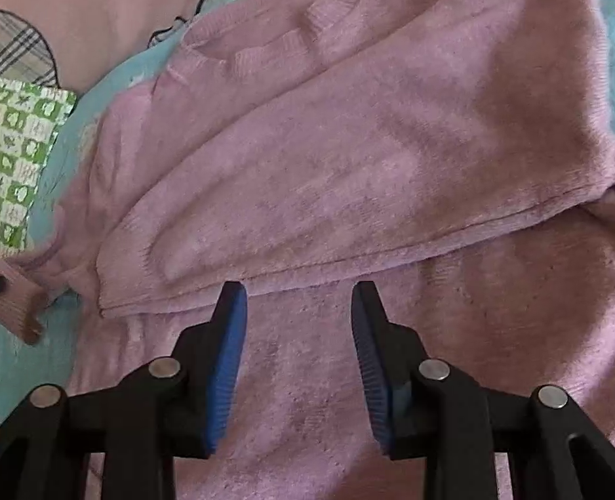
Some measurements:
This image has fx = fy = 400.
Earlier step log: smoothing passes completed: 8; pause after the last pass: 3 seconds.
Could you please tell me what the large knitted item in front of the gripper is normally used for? It is normally worn on the upper body to keep warm.
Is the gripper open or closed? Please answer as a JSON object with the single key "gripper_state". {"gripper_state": "open"}
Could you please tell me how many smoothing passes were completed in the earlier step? 8 smoothing passes
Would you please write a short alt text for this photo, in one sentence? A black two-fingered gripper is held over a partly folded mauve knit sweater.
The spot at column 6, row 163 — depth? (in m) Format: JSON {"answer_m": 0.493}
What's the depth of the point at column 97, row 12 in this frame? (in m) Format: JSON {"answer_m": 0.366}
